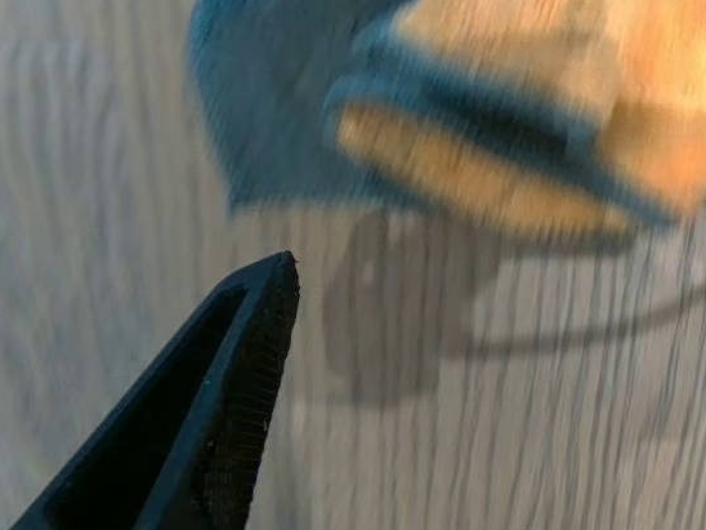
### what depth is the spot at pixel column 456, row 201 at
Somewhere near 21.8 cm.

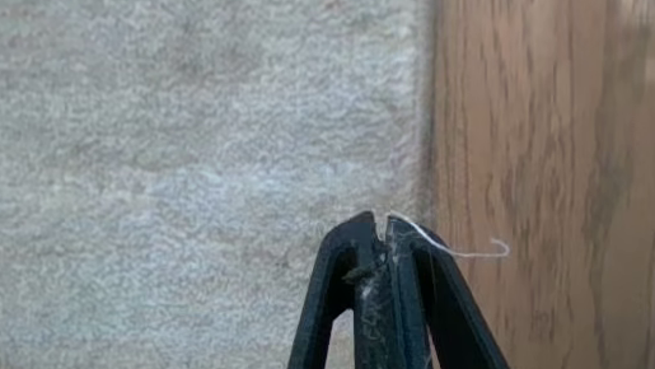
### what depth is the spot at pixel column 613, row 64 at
Somewhere near 46.0 cm.

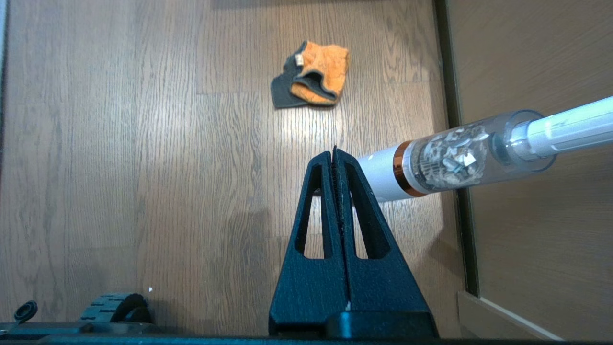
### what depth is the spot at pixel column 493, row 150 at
Somewhere near 28.8 cm.

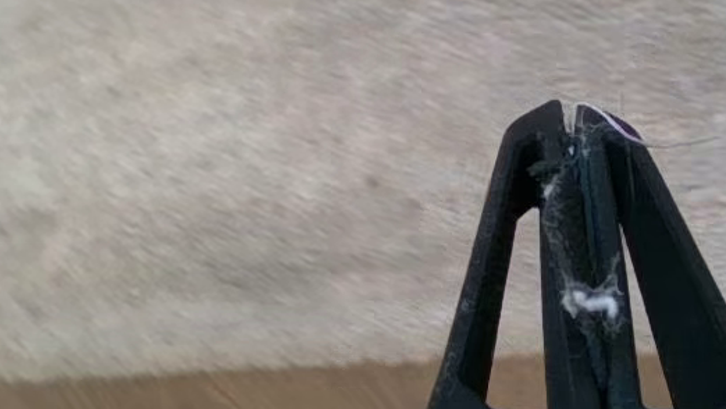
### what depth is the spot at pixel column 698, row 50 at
Somewhere near 28.8 cm.

